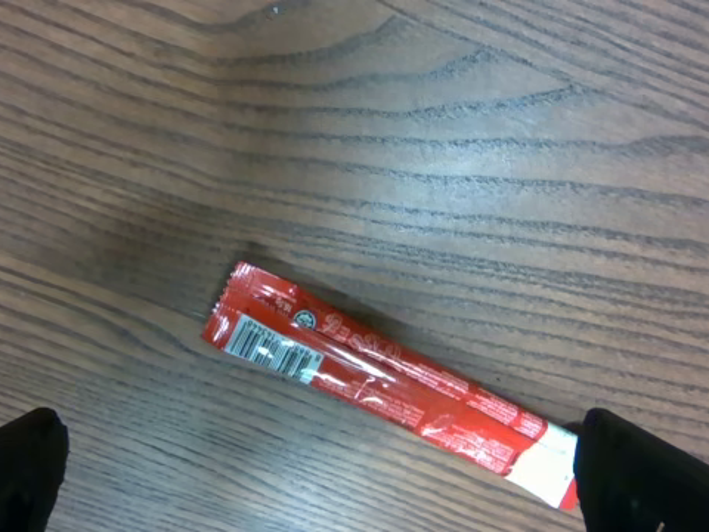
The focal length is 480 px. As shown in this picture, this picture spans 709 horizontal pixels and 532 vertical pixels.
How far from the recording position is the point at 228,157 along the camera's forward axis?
0.535ft

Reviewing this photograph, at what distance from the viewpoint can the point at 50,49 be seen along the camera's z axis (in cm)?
15.2

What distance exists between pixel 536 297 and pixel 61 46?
188 millimetres

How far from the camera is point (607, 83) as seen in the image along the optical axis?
0.556ft

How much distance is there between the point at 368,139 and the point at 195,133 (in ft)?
0.20

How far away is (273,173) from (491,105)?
0.08 metres

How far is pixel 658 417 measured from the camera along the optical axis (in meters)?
0.20

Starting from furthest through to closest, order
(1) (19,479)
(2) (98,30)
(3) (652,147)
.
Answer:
1. (3) (652,147)
2. (2) (98,30)
3. (1) (19,479)

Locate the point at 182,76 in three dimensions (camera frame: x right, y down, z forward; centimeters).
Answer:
(-5.8, -6.4, 15.7)

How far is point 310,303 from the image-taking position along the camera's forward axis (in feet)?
0.55

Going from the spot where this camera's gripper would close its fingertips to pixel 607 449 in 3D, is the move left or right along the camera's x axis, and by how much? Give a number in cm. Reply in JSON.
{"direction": "right", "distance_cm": 5.1}

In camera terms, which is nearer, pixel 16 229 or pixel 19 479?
pixel 19 479

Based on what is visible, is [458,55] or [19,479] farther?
[458,55]

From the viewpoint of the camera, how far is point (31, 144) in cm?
15.7

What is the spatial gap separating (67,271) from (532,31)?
0.596 ft

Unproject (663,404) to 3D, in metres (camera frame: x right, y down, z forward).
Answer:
(0.118, 0.053, 0.194)

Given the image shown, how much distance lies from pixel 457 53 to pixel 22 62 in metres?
0.15

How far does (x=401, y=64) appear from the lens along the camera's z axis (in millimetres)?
163

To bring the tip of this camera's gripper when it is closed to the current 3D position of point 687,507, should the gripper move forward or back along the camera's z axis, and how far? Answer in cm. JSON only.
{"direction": "back", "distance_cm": 2.8}

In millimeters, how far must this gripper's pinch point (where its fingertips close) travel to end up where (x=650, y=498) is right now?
56

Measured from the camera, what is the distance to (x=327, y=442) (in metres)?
0.19

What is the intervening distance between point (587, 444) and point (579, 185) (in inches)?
4.42

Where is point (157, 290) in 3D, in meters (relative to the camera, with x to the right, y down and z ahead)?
(-0.072, 0.009, 0.169)

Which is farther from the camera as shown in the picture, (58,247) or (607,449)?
(58,247)

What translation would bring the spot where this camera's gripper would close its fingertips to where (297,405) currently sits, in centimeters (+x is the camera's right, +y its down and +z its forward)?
(-1.3, 1.9, 8.7)

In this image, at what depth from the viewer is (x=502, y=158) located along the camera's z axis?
171 mm

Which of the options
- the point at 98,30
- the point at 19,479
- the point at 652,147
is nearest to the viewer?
the point at 19,479
